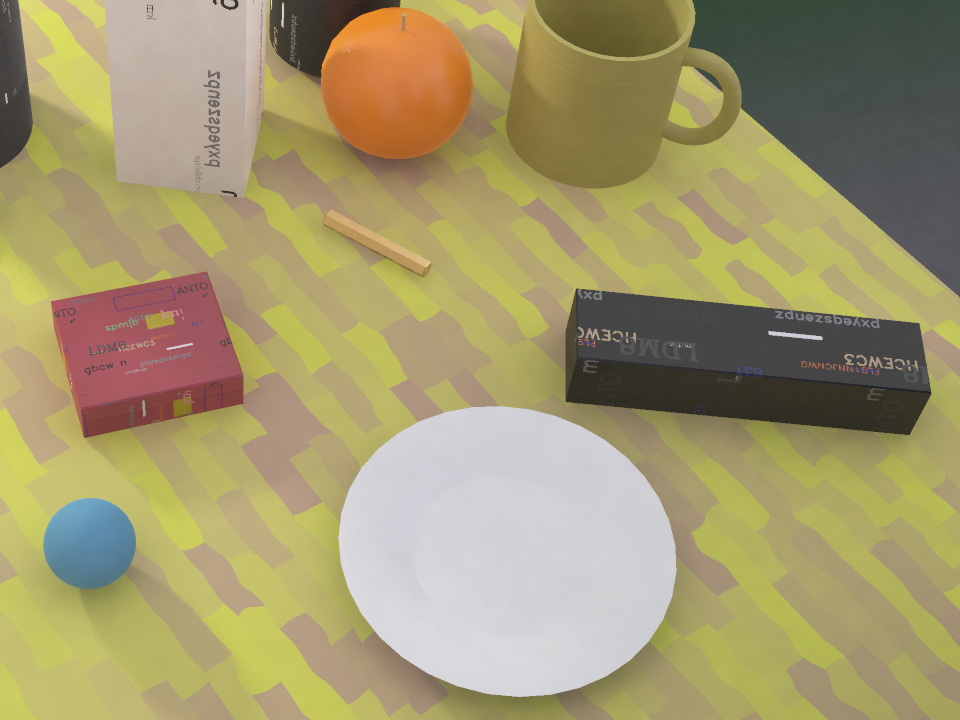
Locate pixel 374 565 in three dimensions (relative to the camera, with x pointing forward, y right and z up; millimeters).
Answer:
(764, -48, -93)

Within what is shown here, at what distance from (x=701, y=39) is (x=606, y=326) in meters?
1.631

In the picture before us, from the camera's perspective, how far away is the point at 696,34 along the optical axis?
2.393 metres

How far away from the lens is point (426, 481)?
800mm

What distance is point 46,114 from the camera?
932mm

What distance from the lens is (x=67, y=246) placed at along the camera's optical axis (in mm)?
875

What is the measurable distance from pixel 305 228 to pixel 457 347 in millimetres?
110

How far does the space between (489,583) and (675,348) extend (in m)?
0.153

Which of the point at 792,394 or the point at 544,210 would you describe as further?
the point at 544,210

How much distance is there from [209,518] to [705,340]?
0.256 metres

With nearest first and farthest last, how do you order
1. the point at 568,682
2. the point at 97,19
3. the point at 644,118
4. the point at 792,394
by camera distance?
1. the point at 568,682
2. the point at 792,394
3. the point at 644,118
4. the point at 97,19

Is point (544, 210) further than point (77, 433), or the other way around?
point (544, 210)

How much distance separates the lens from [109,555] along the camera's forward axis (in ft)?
2.390

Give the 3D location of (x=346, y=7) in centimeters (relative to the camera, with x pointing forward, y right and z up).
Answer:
(92.8, -7.3, 19.3)

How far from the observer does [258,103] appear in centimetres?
92.0

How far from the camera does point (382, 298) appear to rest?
878 millimetres

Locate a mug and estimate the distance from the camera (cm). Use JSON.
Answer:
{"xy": [604, 97], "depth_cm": 89.2}

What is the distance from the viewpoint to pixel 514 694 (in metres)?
0.728
